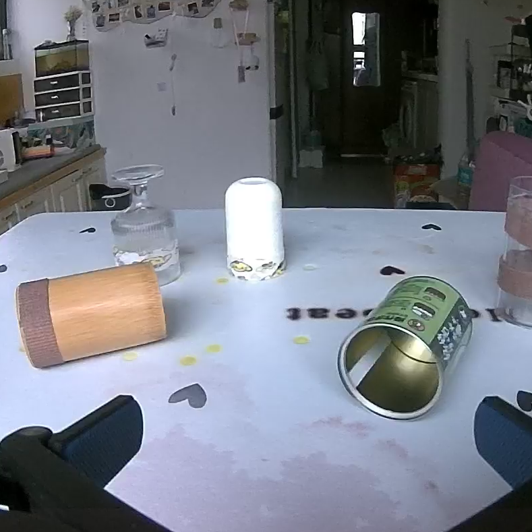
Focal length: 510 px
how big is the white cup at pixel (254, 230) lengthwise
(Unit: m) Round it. 0.11 meters
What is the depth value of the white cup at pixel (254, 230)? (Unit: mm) 506 millimeters
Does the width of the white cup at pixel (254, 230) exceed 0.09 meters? no
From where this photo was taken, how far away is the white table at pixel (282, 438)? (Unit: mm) 311 millimeters
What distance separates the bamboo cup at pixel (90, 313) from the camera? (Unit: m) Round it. 0.36 meters
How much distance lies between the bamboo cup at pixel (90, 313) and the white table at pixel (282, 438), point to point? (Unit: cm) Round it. 18 centimeters
